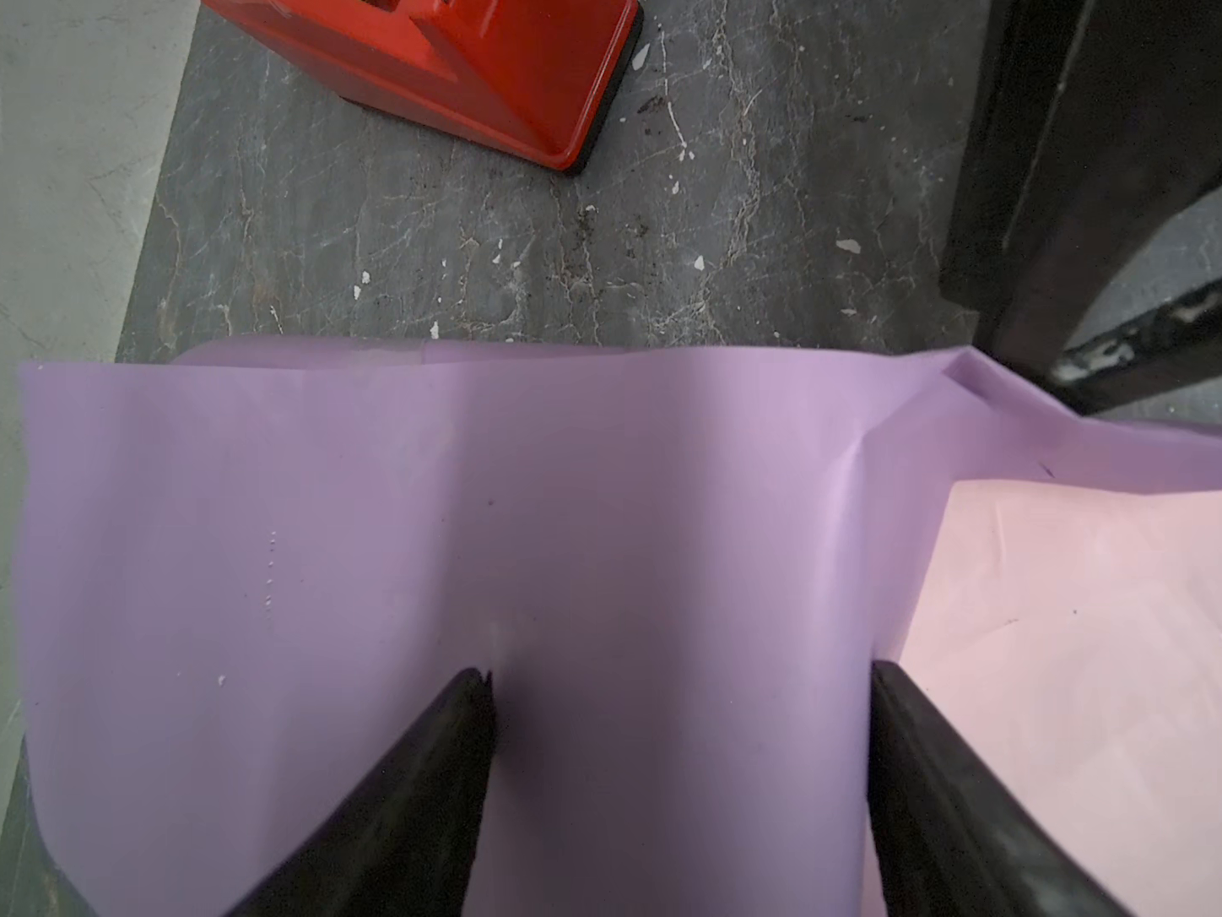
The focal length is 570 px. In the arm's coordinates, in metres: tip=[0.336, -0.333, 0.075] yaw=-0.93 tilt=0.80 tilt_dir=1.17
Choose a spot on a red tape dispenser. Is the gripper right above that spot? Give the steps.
Red tape dispenser: at (464, 35)
Going straight down, the gripper lands at: (673, 712)
Offset right in the image ≈ -0.065 m
Offset up in the image ≈ 0.149 m
Image right, in the arm's axes = (cos(yaw), sin(yaw)) = (cos(-0.93), sin(-0.93)) = (0.598, -0.802)
Image up, in the arm's axes = (-sin(yaw), cos(yaw)) = (0.802, 0.598)
Move = offset right · image right + offset up · image up = -0.065 · (0.598, -0.802) + 0.149 · (0.802, 0.598) = (0.081, 0.141) m
Goal = tip + move = (0.336, -0.333) + (0.081, 0.141) = (0.417, -0.192) m
Distance to move = √(0.081² + 0.141²) = 0.163 m
Lined up (within 0.02 m)? 0.163 ≥ 0.02, so no
